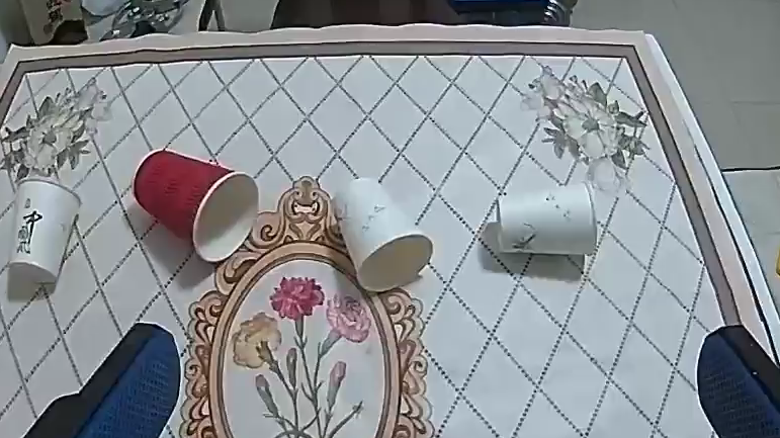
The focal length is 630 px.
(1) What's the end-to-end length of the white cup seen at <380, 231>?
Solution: 10.6 centimeters
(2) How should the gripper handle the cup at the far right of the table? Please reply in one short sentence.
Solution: It should grasp the cup gently around its sides, as excessive force could crush it.
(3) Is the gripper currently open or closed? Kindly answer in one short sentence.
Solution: The gripper is open.
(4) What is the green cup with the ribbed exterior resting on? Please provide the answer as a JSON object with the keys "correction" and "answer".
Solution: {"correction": "The cup with the ribbed exterior is red, not green.", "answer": "It is resting on a patterned tabletop covering."}
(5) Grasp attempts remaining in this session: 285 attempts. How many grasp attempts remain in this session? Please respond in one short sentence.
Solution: There are 285 grasp attempts remaining in this session.
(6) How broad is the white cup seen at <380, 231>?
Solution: 6.5 centimeters
